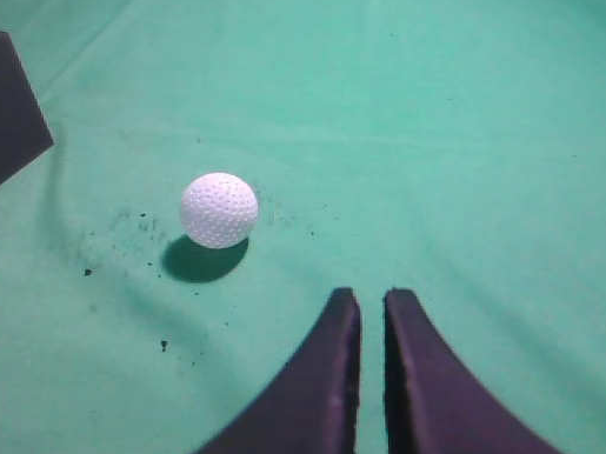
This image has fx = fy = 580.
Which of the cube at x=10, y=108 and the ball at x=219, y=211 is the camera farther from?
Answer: cube
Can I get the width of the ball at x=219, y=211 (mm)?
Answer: 38
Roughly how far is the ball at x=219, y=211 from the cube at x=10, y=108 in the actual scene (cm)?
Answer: 15.9
